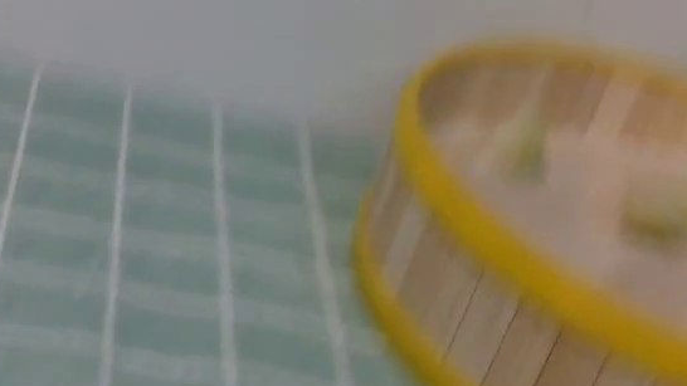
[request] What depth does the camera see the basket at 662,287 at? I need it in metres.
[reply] I'd estimate 0.526 m.
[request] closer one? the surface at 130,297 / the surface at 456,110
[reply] The surface at 130,297 is the nearer one.
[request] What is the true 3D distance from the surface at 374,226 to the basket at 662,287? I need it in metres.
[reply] approx 0.136 m
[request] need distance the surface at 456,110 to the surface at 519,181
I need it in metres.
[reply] Straight line: 0.047 m.
